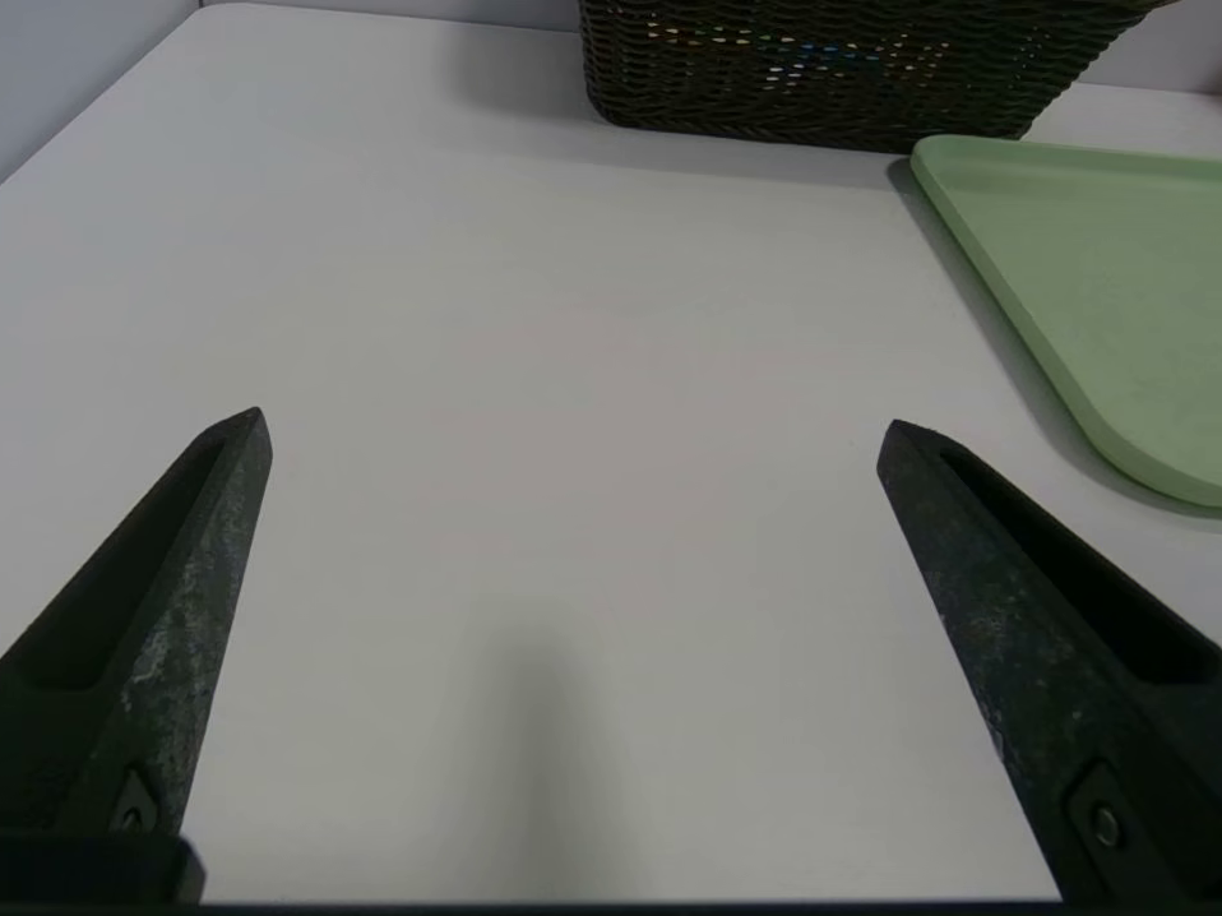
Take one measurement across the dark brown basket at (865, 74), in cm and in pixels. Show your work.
True size ≈ 24.0 cm
Edge pixels: (586, 76), (1075, 76)
Apparent size = 1075 − 586 = 489 px
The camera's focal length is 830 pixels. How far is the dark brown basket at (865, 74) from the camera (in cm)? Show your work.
Depth = focal length × true size ÷ apparent size = 830 × 24.0 ÷ 489 = 40.7 cm
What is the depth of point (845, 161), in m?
0.43
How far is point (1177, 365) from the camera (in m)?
0.31
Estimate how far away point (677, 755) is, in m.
0.19
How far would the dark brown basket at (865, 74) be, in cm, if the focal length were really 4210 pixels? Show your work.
Depth = focal length × true size ÷ apparent size = 4210 × 24.0 ÷ 489 = 206.6 cm
